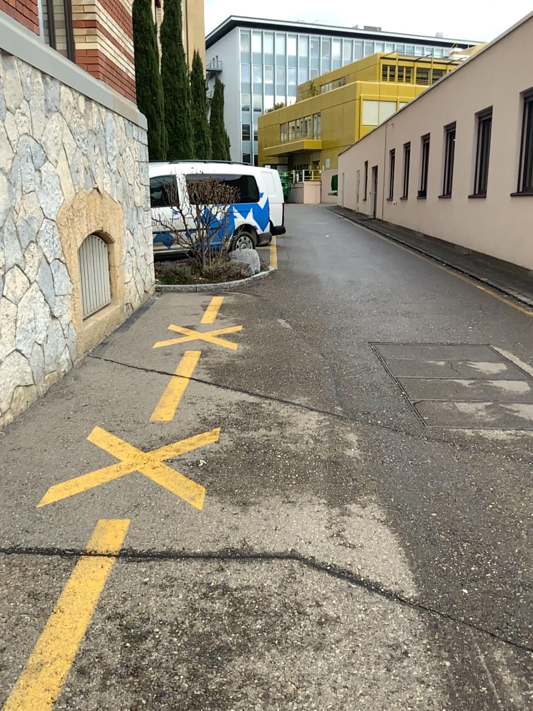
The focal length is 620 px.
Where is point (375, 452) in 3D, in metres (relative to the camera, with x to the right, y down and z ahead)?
(0.65, 0.58, 3.72)

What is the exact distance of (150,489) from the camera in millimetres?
3191

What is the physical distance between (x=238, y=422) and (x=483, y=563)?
6.19 feet

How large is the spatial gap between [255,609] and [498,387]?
3.29m

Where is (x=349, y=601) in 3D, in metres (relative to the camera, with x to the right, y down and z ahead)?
(0.31, 0.93, 2.38)

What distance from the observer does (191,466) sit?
11.3 feet

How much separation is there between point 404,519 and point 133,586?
1291mm

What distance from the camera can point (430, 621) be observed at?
7.50 feet

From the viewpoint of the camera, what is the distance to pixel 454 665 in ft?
6.85

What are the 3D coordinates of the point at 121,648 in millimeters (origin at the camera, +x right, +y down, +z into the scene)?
(-492, 992, 2131)

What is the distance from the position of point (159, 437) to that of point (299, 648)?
195cm

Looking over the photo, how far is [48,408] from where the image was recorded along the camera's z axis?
14.2ft

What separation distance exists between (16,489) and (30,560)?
26.6 inches

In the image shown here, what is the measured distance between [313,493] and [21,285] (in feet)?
7.88

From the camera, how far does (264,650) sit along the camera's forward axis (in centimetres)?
212

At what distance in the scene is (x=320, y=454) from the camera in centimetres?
366

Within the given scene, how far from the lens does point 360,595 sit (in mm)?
2413

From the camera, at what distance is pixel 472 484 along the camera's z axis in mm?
3332
